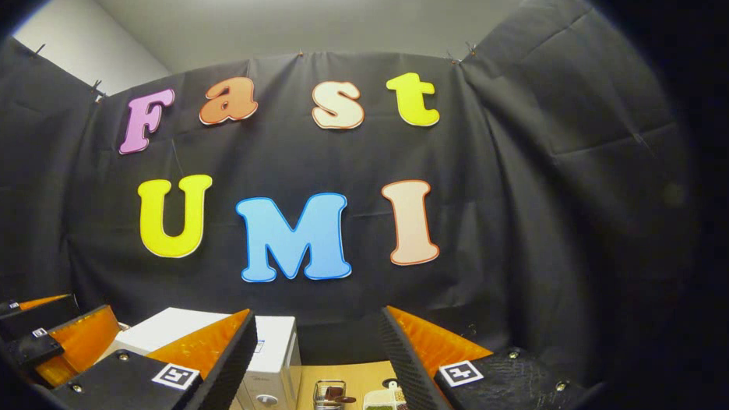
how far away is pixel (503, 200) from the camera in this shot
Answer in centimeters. 78.9 centimetres
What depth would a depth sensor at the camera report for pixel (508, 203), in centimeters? 77.3 centimetres
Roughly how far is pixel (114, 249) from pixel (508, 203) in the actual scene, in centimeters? 142.7 centimetres
